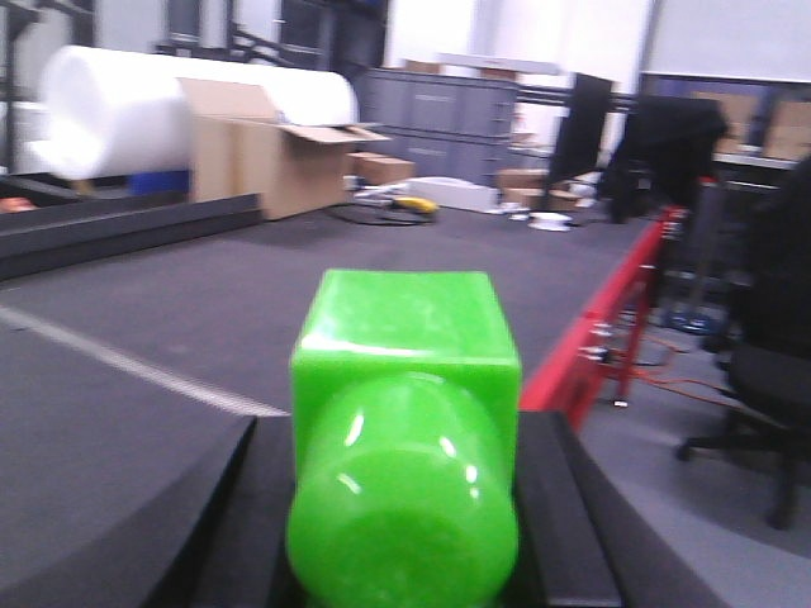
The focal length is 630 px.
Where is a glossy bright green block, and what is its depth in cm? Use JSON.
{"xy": [407, 342], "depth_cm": 9.6}
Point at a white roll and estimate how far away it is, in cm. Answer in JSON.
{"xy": [113, 108], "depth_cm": 158.8}
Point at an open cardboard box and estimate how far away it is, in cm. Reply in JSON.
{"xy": [255, 158], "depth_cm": 158.3}
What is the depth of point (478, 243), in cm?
158.8
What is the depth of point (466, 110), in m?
2.361
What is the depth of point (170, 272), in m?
1.214
